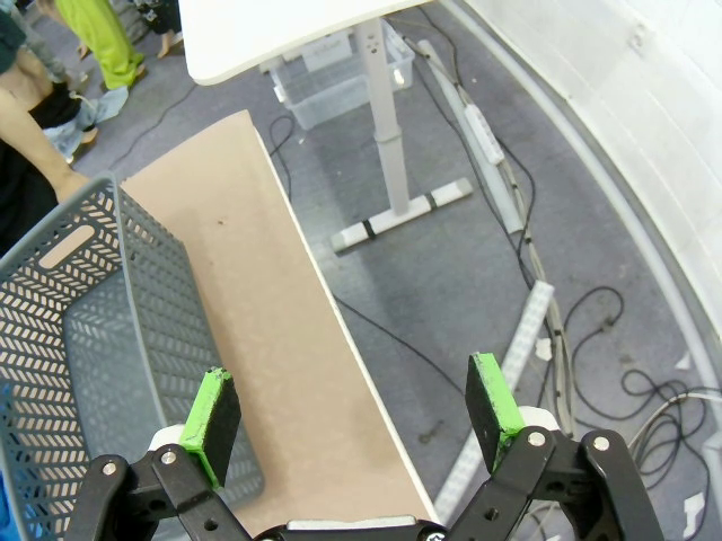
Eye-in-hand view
- the white painted brick wall at (631, 90) camera depth (mm): 954
- camera range to the spot at (606, 89) (mm): 1063
- z offset the spot at (496, 331) from the spot at (282, 508) (mm): 900
- distance from camera to the spot at (63, 42) (mm): 2393
- the spot at (667, 160) depth (from camera) (mm): 947
- the spot at (508, 459) vs the spot at (246, 121) closest: spot at (508, 459)
